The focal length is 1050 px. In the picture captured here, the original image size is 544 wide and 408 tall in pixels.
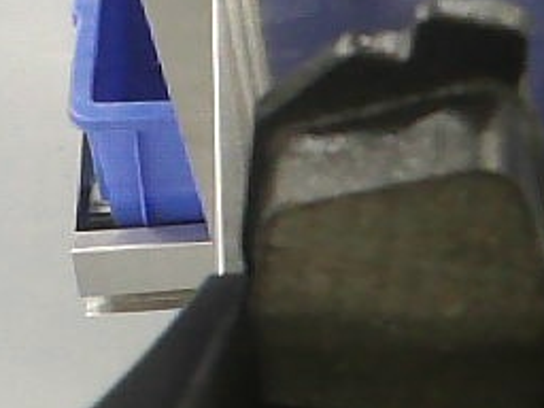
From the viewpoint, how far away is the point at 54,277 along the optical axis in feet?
4.373

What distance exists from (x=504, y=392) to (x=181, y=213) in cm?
80.2

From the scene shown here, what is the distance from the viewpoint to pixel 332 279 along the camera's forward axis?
10.9 centimetres

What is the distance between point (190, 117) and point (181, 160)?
0.439 feet

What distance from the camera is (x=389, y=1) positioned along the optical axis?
1.490 feet

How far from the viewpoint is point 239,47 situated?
455 millimetres

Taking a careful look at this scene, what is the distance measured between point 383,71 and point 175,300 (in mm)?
889

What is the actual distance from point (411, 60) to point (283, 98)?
14 mm

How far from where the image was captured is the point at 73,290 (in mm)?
1318

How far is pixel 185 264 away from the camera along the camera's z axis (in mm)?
932

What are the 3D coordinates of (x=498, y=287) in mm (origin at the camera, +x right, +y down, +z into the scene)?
(23, 9, 107)

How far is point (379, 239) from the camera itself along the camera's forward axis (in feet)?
0.345

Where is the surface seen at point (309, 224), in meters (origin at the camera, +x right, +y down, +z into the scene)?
(0.004, 0.002, 0.106)

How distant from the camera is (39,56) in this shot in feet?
5.124

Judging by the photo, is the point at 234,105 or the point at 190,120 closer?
the point at 234,105

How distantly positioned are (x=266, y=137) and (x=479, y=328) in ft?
0.097

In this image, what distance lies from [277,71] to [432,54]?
337mm

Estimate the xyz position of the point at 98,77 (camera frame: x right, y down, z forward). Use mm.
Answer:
(-133, -98, 836)

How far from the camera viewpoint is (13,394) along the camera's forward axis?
125.0 cm
